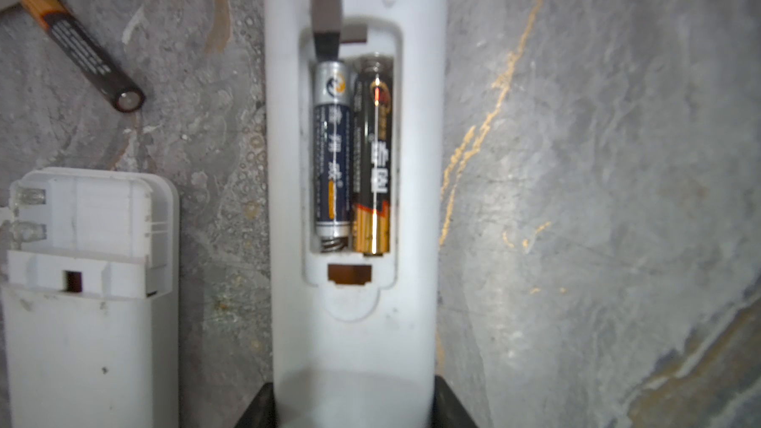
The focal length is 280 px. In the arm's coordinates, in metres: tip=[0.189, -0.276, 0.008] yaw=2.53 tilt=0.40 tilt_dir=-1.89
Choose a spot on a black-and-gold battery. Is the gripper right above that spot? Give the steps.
Black-and-gold battery: pixel (60, 24)
Spot straight below the gripper: (348, 398)
Offset right in the picture ≈ -0.089 m
Offset up in the picture ≈ 0.112 m
Picture right, in the arm's axes = (cos(yaw), sin(yaw)) = (cos(2.53), sin(2.53)) = (-0.819, 0.574)
Picture up, in the arm's axes = (-sin(yaw), cos(yaw)) = (-0.574, -0.819)
Move = offset right × picture right + offset up × picture up = -0.089 × (-0.819, 0.574) + 0.112 × (-0.574, -0.819) = (0.009, -0.143) m
Goal = tip + move = (0.189, -0.276) + (0.009, -0.143) = (0.198, -0.419) m
Length of the move = √(0.009² + (-0.143)²) = 0.143 m
Lined up (within 0.02 m)? 0.143 ≥ 0.02, so no
